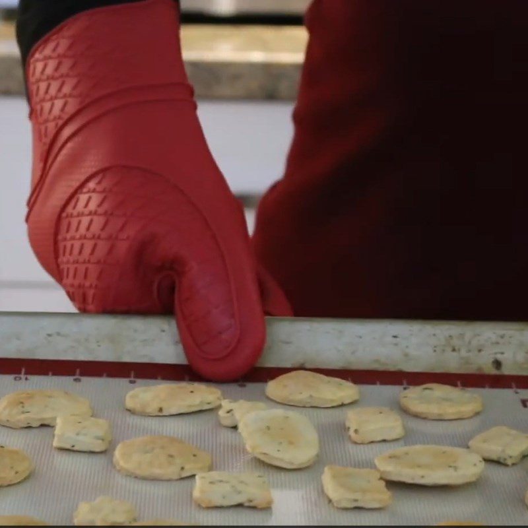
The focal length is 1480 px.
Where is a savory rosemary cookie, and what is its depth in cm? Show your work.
Position in the image: (429, 465)
Opposite edges: (375, 464), (482, 466)
Apparent size = sqrt((482 - 375)^2 + (466 - 464)^2) = 107 px
True size ≈ 5.0 cm
Distance from the camera = focal length * true size / apparent size = 1480 * 5.0 / 107 = 69.2 cm
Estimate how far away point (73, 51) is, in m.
0.830
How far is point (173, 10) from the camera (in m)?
0.857
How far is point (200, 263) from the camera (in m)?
0.789
